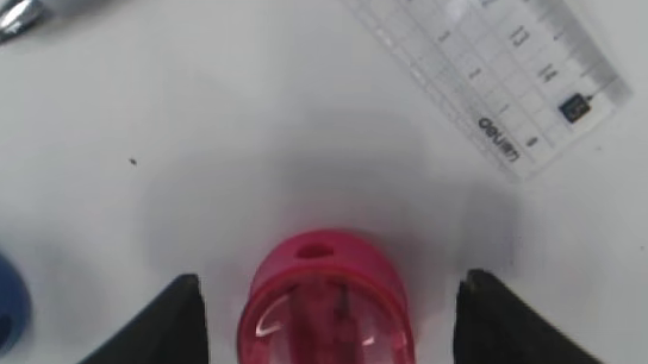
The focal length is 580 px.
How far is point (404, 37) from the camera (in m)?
0.116
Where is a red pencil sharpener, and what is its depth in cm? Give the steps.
Location: (325, 333)
Edges: (238, 340), (409, 317)
Apparent size = √((409 - 238)² + (340 - 317)²) = 173 px
Actual size ≈ 3.5 cm
Depth = focal length × actual size / apparent size = 580 × 3.5 / 173 = 11.7 cm
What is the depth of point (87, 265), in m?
0.135
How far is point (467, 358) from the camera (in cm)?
10.9
